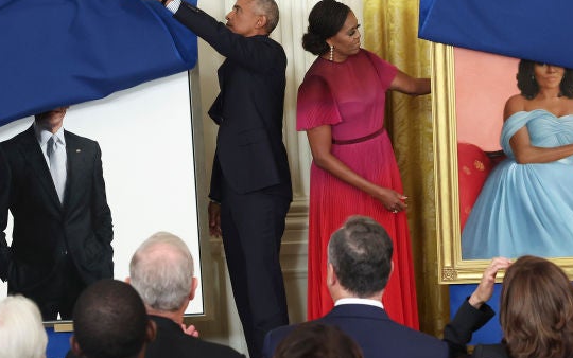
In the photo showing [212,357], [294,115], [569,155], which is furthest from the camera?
[294,115]

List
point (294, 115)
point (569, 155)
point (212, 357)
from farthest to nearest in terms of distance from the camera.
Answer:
point (294, 115) > point (569, 155) > point (212, 357)

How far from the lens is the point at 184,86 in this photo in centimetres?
511

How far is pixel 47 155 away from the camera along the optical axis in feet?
17.0

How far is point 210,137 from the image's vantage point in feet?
19.7

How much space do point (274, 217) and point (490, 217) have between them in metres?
1.00

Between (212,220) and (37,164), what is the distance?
3.09 feet

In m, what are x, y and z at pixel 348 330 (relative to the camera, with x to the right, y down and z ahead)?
(0.16, 0.38, 3.03)

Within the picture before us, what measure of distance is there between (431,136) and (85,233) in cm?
176

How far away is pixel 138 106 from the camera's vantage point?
514cm

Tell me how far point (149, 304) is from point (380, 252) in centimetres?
64

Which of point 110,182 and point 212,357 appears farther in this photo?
point 110,182

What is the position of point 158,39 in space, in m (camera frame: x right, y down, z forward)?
(-0.53, -0.58, 5.05)

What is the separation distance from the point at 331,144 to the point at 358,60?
0.39 metres

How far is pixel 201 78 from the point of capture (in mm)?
5890

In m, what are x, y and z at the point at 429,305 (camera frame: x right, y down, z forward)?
(0.71, 0.63, 5.95)

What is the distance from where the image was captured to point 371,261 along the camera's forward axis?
10.3 feet

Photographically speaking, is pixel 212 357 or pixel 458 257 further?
pixel 458 257

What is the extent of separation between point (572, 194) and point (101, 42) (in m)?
2.04

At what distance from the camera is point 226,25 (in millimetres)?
5397

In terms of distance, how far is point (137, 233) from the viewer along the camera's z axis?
5.17m

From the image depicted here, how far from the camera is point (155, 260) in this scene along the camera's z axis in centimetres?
321
